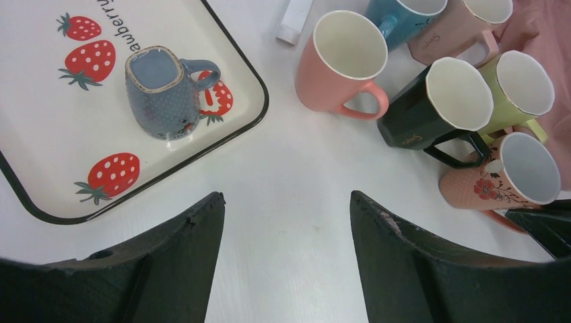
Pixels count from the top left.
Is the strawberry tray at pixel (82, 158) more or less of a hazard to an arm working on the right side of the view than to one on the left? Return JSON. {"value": "less"}
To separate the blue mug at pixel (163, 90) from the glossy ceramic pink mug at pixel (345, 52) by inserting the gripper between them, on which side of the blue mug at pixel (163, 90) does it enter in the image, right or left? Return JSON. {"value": "right"}
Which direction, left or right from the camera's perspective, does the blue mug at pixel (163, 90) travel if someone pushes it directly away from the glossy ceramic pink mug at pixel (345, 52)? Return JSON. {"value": "left"}
